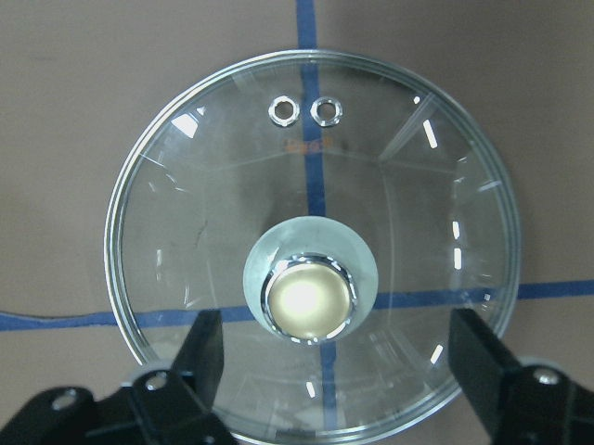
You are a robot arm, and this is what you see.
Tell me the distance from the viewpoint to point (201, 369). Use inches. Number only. 4.6
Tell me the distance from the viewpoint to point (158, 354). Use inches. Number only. 10.8
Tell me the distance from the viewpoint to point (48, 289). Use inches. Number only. 10.5
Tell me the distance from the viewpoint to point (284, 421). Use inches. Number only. 11.1
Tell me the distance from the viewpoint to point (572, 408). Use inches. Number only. 3.6
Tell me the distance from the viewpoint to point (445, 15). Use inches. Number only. 9.1
